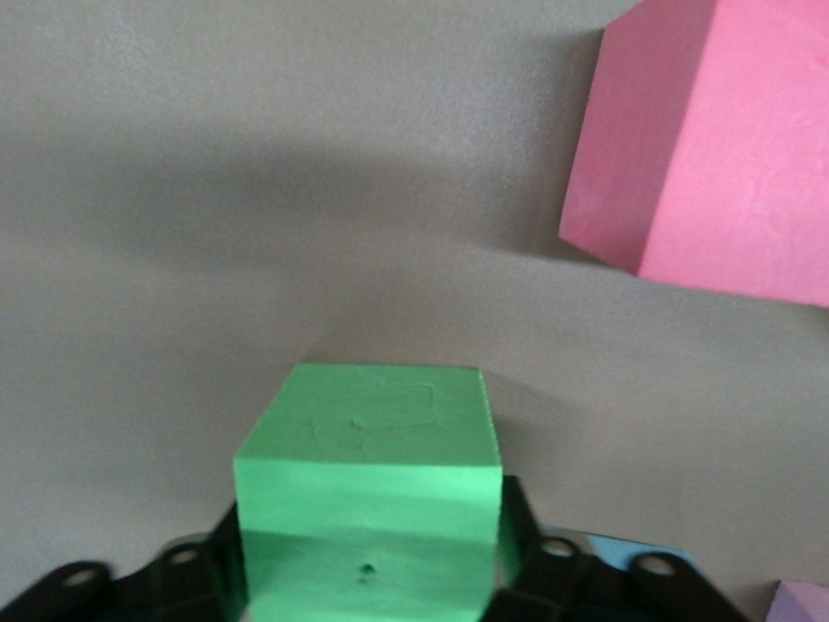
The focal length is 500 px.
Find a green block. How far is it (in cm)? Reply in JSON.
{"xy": [367, 469], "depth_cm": 11.1}
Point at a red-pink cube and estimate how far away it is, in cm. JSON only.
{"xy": [697, 188], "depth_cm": 9.5}
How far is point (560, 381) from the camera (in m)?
0.167
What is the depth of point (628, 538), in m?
0.184
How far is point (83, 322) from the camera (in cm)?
16.5
